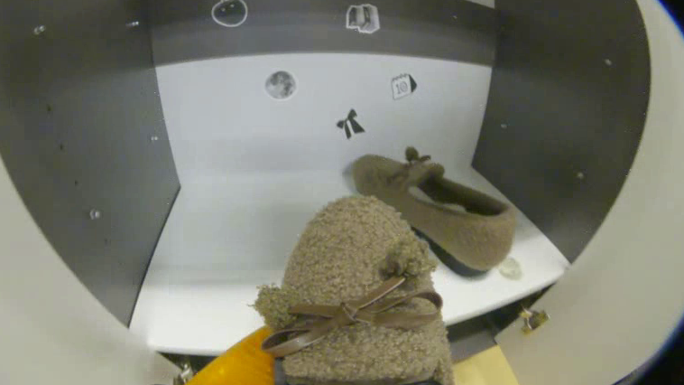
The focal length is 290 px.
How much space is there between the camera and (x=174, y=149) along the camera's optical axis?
0.374 meters

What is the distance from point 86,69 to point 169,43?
180 mm

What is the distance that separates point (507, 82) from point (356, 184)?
0.306 m

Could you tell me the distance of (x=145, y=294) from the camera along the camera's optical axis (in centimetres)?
22.2

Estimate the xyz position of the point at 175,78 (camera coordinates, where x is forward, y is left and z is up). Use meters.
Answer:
(0.308, 0.215, 0.174)

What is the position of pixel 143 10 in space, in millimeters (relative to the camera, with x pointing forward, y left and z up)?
(218, 225, 253)

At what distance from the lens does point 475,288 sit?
272mm

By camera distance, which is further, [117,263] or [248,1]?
[248,1]

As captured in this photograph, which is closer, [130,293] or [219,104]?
[130,293]

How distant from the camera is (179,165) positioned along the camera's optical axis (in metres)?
0.393

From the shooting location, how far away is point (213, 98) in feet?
1.120

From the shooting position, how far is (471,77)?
0.396 m

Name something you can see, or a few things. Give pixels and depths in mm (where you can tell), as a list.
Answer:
- white shelf [221,248]: 299 mm
- fuzzy brown shoe [361,294]

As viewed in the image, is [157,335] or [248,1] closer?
[157,335]

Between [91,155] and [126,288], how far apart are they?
0.139 meters

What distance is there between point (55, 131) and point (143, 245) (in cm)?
17.5

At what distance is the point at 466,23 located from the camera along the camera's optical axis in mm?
334

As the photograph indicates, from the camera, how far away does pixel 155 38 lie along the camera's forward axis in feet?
0.864
